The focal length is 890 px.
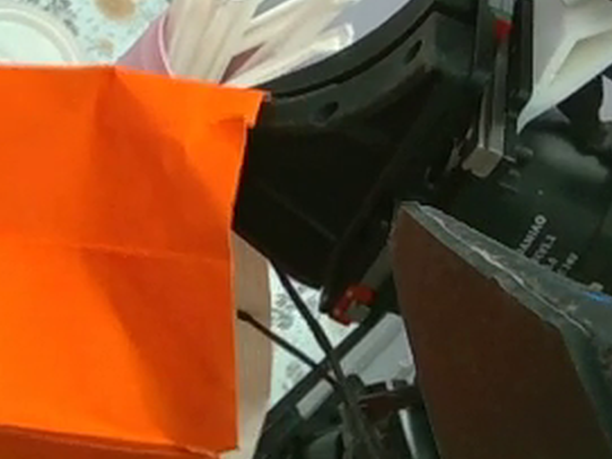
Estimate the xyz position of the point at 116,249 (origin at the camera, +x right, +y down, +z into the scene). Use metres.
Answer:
(-0.061, 0.007, 0.285)

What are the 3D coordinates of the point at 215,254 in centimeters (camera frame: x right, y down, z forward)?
(-2.8, 0.7, 27.0)

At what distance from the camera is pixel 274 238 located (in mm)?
296

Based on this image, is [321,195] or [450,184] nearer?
[450,184]

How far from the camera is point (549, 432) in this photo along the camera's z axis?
103 mm

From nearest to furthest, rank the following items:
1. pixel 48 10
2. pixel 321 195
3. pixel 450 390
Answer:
1. pixel 450 390
2. pixel 321 195
3. pixel 48 10

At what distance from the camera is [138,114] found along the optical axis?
26.5 cm

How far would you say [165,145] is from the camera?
26.5 centimetres

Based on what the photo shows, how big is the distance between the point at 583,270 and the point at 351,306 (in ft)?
0.219

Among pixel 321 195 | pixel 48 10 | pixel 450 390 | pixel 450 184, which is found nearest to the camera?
pixel 450 390

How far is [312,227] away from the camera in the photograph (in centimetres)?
28.6

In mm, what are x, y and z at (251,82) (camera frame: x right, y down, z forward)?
(-33, -90, 540)

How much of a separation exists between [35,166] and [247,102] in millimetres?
73

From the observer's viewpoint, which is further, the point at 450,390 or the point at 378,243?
the point at 378,243

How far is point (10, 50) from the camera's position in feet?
2.039

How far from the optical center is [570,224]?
0.259 m

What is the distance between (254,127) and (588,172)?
0.308ft

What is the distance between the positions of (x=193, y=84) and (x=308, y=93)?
3.7 centimetres

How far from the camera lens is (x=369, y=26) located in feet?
2.632

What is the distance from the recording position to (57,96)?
0.267 m

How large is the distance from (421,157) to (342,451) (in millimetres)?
398

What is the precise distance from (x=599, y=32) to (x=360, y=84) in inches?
2.54
